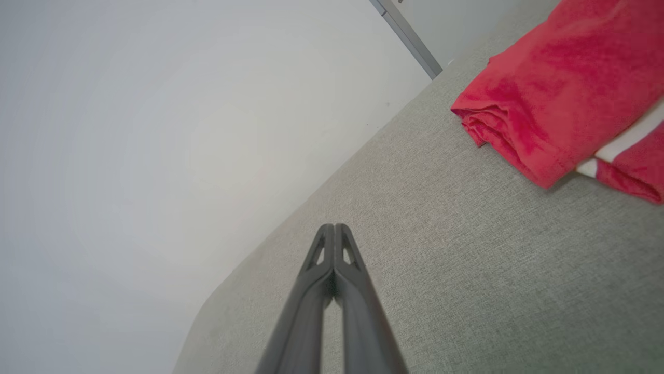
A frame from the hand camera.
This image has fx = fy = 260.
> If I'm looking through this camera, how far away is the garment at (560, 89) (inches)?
5.8
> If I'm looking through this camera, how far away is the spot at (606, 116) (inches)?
4.9
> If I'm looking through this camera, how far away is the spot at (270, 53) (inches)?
18.8
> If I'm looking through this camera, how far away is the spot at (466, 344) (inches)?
6.0
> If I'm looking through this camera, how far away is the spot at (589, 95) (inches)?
5.2
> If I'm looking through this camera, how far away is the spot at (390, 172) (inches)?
12.1
